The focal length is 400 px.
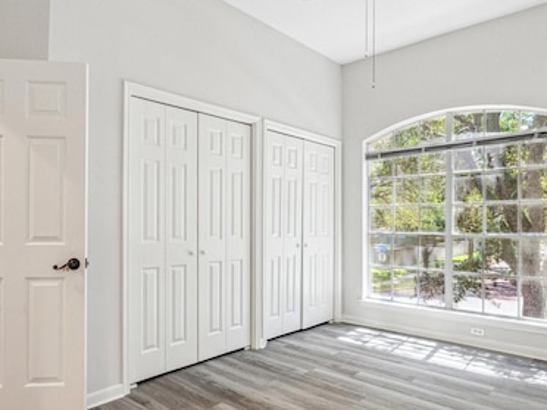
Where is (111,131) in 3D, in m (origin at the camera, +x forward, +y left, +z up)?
(2.70, 1.13, 0.51)

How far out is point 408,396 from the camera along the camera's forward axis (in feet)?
9.17

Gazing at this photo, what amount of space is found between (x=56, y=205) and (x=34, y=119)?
20.1 inches

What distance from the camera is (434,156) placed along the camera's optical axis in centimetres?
433

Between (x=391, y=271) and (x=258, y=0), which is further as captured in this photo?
(x=391, y=271)

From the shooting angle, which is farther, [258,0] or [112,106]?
[258,0]

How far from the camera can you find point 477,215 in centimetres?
405

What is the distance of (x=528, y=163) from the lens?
12.4 ft

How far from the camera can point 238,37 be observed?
12.1 feet

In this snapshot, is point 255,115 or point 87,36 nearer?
point 87,36

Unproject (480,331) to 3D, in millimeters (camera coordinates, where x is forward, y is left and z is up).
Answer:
(3882, -1984, -1226)

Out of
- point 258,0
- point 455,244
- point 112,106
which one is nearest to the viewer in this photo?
point 112,106

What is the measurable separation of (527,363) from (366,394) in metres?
1.66

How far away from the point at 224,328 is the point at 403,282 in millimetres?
2170

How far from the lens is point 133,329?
9.33 ft

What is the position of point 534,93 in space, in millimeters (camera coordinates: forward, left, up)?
(3714, -2353, 1007)

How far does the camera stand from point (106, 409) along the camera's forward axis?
2.50 metres

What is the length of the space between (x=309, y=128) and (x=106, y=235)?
8.56 feet

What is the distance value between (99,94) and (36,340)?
1604 millimetres

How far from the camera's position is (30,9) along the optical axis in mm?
2421

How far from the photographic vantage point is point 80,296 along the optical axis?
7.48 ft

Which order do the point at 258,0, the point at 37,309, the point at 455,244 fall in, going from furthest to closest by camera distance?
the point at 455,244
the point at 258,0
the point at 37,309

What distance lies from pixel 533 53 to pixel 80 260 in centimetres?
414
